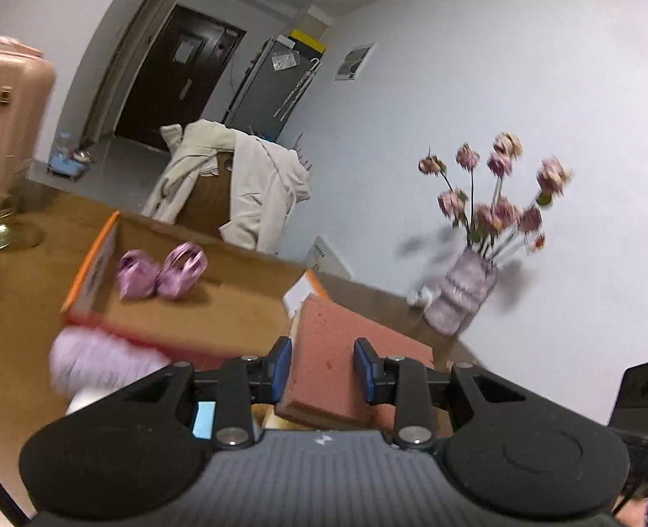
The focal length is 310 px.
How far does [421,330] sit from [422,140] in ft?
2.801

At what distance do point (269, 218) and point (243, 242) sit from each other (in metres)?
0.129

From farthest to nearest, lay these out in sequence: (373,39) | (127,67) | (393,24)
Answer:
(127,67) > (373,39) > (393,24)

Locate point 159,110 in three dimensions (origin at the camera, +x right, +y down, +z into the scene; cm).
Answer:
(-232.1, -217.9, 360.4)

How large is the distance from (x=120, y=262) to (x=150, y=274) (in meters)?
0.044

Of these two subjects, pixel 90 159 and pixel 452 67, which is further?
pixel 90 159

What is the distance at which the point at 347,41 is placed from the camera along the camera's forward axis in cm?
224.9

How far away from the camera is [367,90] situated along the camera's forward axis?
1723mm

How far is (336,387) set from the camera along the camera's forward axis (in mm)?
130

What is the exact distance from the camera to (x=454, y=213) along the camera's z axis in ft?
2.408

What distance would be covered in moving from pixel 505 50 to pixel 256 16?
3.979 meters

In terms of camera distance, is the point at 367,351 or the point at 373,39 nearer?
the point at 367,351

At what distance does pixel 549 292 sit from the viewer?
66.2 cm

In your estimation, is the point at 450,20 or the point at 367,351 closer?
the point at 367,351

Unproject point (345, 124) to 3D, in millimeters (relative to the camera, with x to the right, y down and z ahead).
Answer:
(135, -877, 1837)

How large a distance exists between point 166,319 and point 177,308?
3.2cm

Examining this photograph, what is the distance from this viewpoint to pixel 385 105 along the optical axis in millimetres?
1518

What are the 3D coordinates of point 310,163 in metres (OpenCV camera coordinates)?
(-0.091, -0.689, 2.078)

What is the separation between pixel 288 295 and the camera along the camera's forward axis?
0.526 m

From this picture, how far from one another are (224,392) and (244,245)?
3.530ft

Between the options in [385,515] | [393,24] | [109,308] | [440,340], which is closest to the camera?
[385,515]

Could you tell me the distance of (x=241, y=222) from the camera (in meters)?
1.088

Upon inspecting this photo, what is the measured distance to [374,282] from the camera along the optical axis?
4.110ft
